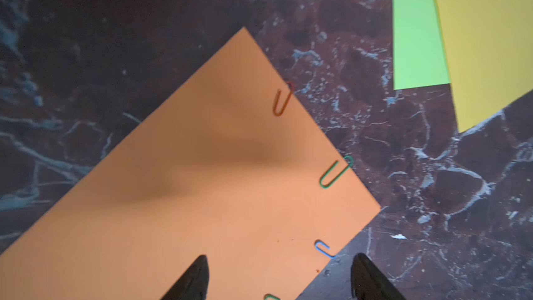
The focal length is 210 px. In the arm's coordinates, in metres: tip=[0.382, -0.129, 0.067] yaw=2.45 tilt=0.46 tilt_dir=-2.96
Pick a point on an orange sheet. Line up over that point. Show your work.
Orange sheet: at (176, 200)
Where the gripper would land: (260, 216)
Offset right in the picture ~ -0.050 m
Offset up in the picture ~ 0.016 m
Picture right, in the arm's axes = (cos(yaw), sin(yaw)) = (cos(2.45), sin(2.45)) = (-0.770, 0.638)
Picture up, in the arm's axes = (-sin(yaw), cos(yaw)) = (-0.638, -0.770)
Move = offset right * picture right + offset up * picture up = -0.050 * (-0.770, 0.638) + 0.016 * (-0.638, -0.770) = (0.028, -0.044) m
Goal = tip + move = (0.382, -0.129) + (0.028, -0.044) = (0.410, -0.173) m
Distance to move = sqrt(0.028**2 + (-0.044)**2) = 0.052 m
Already lined up (within 0.02 m)? 0.052 >= 0.02, so no
